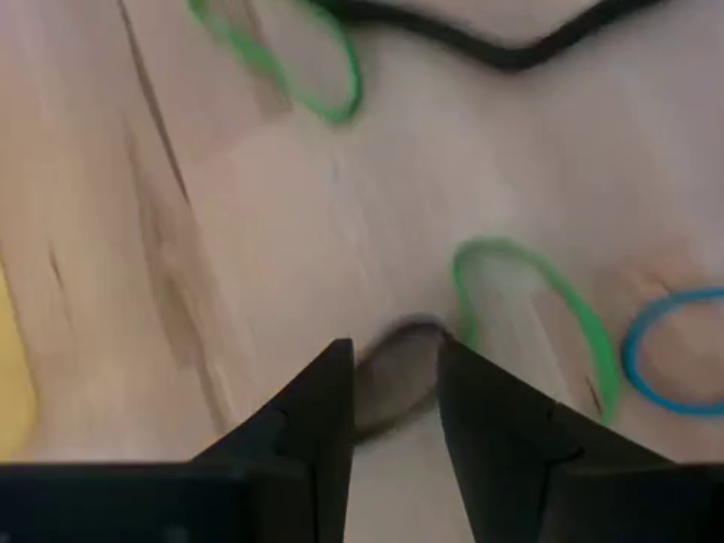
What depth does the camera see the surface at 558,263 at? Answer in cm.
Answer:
13.6 centimetres
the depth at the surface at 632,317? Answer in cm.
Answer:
13.2 centimetres
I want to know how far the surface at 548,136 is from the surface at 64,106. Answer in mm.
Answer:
165 millimetres
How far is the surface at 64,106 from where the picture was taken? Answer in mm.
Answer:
173 millimetres
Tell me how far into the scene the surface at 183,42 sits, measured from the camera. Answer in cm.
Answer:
16.6 centimetres
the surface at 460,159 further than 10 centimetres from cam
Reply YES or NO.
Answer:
YES
